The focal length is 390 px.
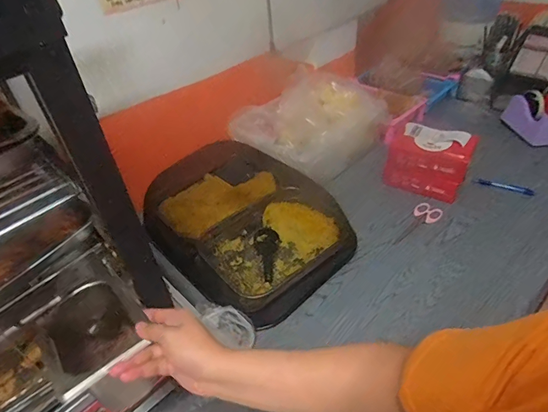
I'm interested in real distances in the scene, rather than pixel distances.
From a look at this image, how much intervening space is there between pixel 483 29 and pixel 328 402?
1.432 m

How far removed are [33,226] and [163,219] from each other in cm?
38.0

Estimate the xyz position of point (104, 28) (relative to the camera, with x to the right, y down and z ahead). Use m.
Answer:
(-0.418, -0.437, 0.966)

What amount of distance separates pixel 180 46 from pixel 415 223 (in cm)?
80.8

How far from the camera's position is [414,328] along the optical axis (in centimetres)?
72.2

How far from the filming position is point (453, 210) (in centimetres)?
89.3

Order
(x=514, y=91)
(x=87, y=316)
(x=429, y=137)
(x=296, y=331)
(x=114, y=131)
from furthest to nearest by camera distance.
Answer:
(x=514, y=91) > (x=114, y=131) > (x=429, y=137) > (x=296, y=331) > (x=87, y=316)

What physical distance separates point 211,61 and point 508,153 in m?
0.898

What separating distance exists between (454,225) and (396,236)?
0.149 metres

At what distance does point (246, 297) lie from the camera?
0.736 metres

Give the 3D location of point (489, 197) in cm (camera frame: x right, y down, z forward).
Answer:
(58.1, -2.3, 105.8)

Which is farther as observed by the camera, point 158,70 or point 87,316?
point 158,70

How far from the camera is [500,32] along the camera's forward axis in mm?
1247

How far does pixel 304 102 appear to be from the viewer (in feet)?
3.684

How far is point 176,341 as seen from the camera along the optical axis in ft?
1.309

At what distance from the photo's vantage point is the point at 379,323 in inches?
28.91

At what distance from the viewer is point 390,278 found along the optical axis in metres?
0.787

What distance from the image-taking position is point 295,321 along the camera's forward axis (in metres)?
0.732

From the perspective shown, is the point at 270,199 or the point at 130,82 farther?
the point at 130,82

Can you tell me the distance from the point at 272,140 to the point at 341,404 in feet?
2.454

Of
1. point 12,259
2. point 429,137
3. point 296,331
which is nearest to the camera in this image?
point 12,259

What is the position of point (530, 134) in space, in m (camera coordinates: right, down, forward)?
(0.694, -0.193, 1.060)

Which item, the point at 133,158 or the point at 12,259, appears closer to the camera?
the point at 12,259
